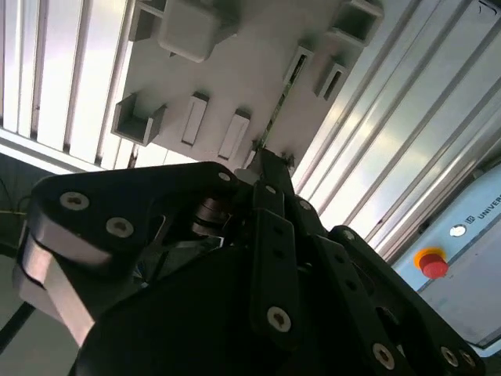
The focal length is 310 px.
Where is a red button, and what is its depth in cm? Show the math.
Position in the image: (434, 266)
Edges: (423, 256), (443, 277)
Apparent size = sqrt((443 - 423)^2 + (277 - 256)^2) = 29 px
Actual size ≈ 3.4 cm
Depth = focal length * actual size / apparent size = 310 * 3.4 / 29 = 36.3 cm
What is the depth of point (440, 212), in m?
0.366
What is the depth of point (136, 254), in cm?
7.3
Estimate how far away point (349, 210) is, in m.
0.393
